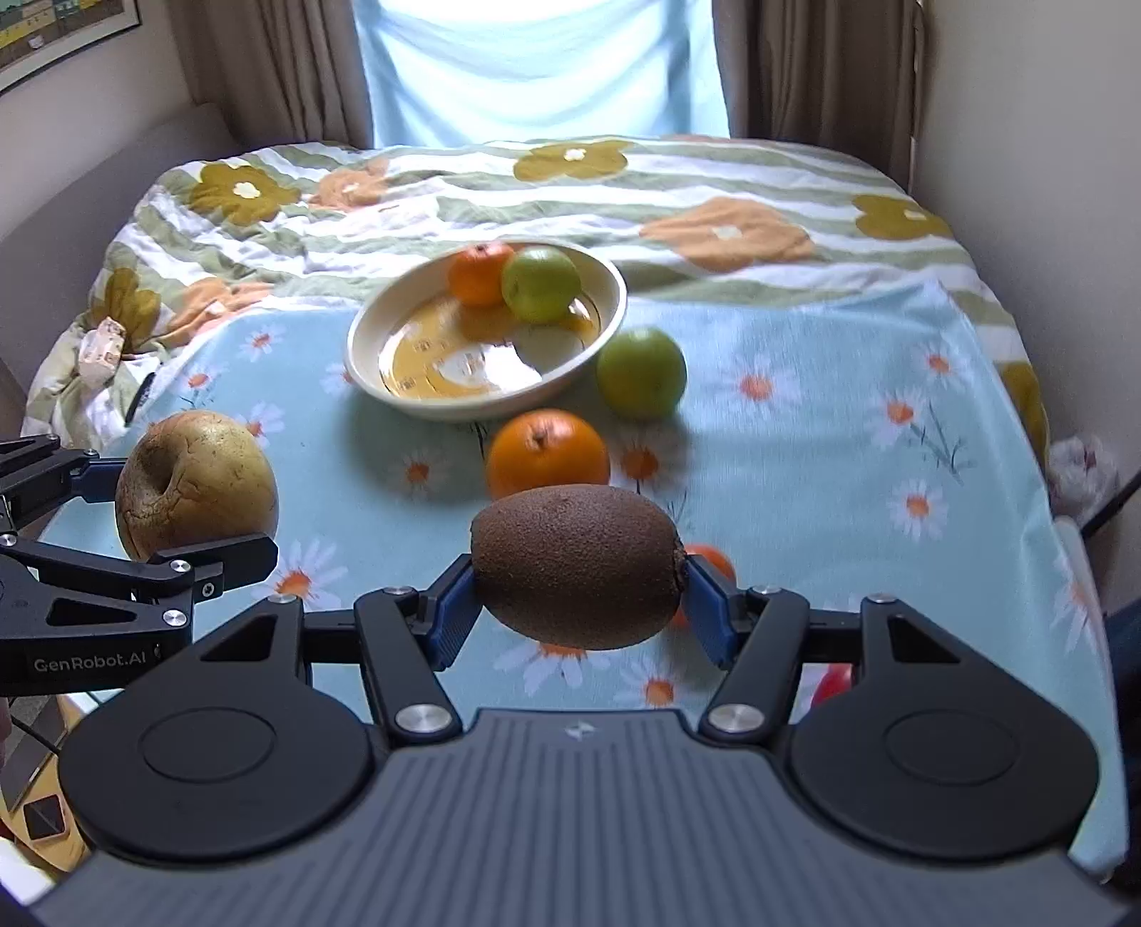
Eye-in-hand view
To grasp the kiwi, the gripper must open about 5 cm.
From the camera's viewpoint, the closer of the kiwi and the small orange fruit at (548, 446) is the kiwi.
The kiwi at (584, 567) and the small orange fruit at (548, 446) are 13 cm apart.
